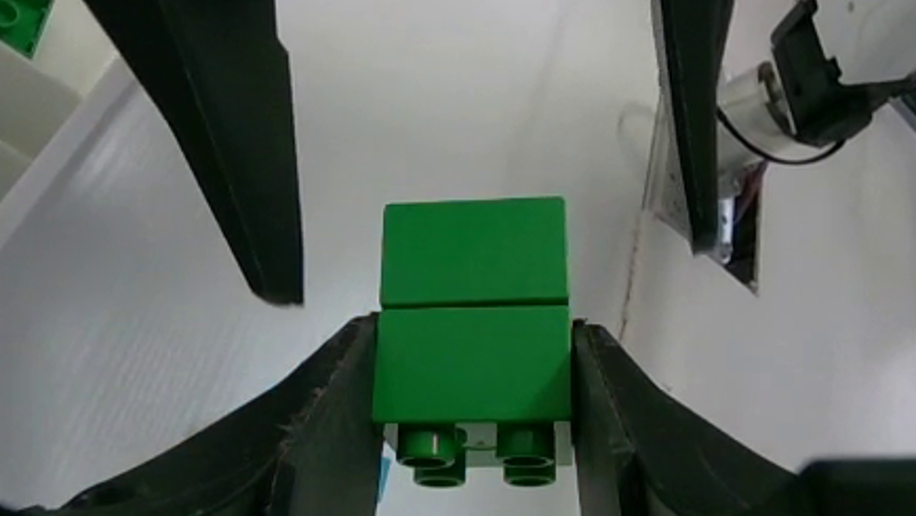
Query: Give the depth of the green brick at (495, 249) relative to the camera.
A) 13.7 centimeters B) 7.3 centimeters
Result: A)
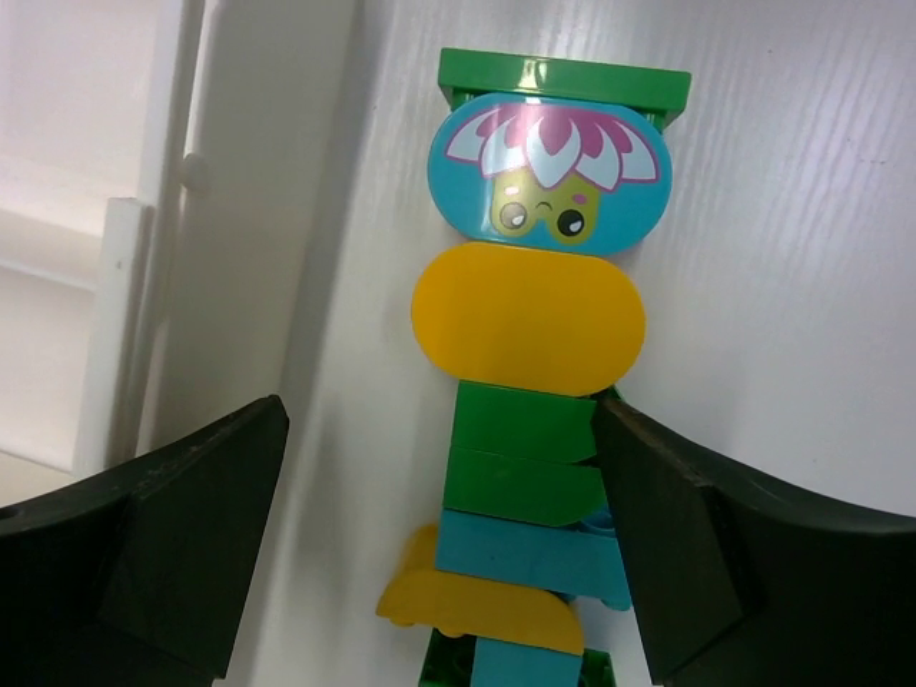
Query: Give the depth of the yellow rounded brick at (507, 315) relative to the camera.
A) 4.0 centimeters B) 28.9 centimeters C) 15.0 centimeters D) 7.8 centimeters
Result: C)
